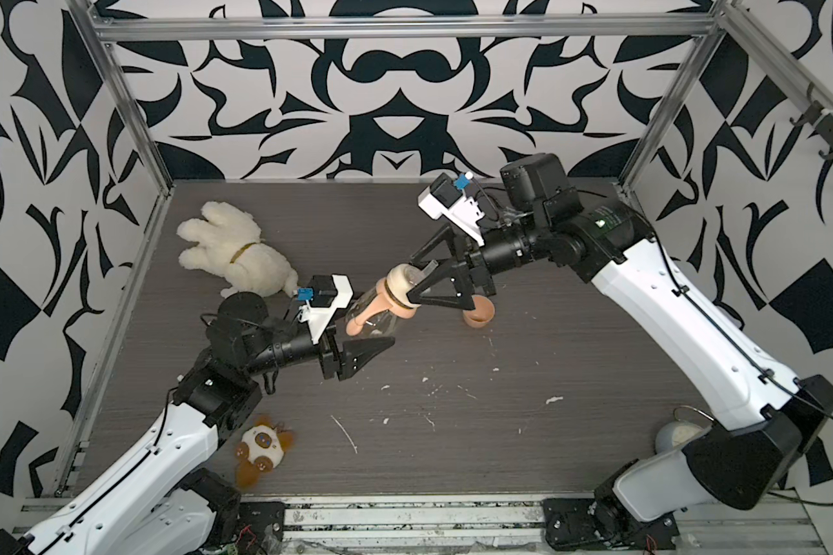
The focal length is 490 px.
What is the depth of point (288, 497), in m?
0.785
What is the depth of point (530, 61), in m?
1.029
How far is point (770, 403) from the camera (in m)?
0.416
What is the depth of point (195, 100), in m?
1.083
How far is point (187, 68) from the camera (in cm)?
102.8
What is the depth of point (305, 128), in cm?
114.3
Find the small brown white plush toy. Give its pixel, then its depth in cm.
(262, 448), 80.5 cm
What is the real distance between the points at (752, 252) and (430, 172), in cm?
68.1
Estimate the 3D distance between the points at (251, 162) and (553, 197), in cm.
87.1
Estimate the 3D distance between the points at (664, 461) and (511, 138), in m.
0.792
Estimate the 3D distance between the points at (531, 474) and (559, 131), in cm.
75.7
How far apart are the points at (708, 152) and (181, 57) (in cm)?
109.3
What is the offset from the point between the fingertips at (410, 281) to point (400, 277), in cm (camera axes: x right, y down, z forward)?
-1.3, -0.6, -0.9
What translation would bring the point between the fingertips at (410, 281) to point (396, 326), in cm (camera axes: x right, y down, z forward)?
-1.7, 6.3, 2.1
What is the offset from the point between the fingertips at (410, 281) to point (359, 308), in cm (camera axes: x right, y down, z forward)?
-6.8, 4.7, 6.8
